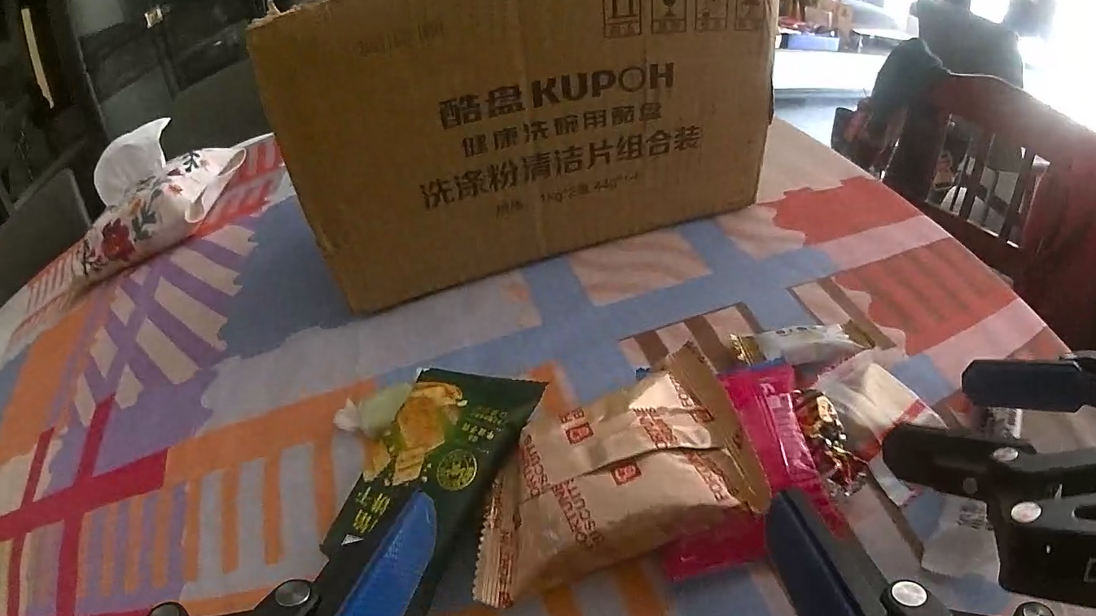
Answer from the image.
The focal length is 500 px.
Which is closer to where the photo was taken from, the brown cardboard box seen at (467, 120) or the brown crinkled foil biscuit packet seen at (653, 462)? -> The brown crinkled foil biscuit packet
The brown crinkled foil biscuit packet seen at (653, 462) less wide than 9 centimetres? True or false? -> True
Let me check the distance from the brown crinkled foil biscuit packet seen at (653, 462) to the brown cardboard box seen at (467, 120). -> 14.9 centimetres
